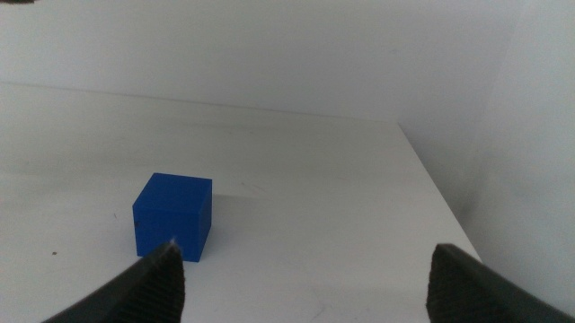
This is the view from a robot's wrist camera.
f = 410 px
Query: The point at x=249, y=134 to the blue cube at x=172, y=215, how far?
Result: Approximately 27.2 cm.
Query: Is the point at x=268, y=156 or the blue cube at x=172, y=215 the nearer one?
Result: That would be the blue cube at x=172, y=215.
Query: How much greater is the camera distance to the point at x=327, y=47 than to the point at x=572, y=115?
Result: By about 13.5 cm.
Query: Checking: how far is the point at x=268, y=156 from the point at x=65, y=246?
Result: Close to 25.4 cm.
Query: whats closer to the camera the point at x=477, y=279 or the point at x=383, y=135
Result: The point at x=477, y=279 is in front.
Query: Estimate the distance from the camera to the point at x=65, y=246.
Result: 33.7 cm or so.
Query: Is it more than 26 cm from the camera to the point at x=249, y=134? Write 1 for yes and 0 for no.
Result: 1
